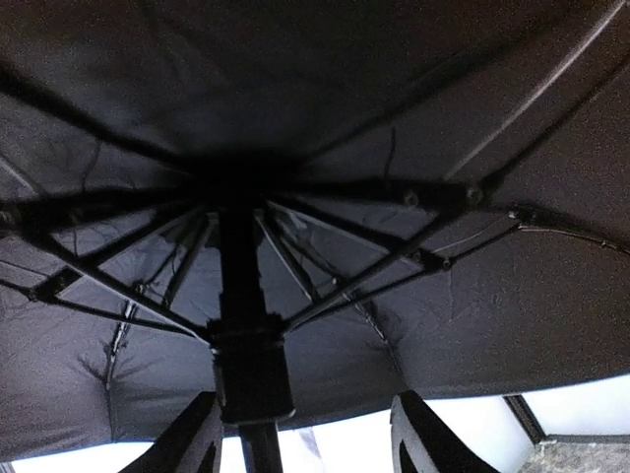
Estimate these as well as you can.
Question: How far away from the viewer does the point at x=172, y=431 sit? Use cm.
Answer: 6.8

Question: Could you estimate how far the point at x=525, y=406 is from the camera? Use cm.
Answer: 58.4

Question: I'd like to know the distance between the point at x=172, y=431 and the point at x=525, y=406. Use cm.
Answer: 81.0

